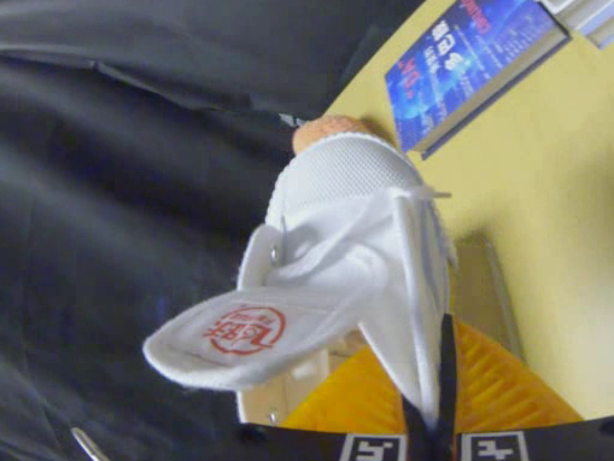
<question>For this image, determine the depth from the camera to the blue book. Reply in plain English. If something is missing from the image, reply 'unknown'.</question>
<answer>The camera sees the blue book at a depth of 38.6 centimeters.</answer>
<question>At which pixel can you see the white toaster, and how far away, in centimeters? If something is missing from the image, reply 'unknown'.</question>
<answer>unknown</answer>
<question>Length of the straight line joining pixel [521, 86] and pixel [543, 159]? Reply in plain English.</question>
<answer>Straight-line distance, pixel [521, 86] to pixel [543, 159]: 10.7 centimeters.</answer>
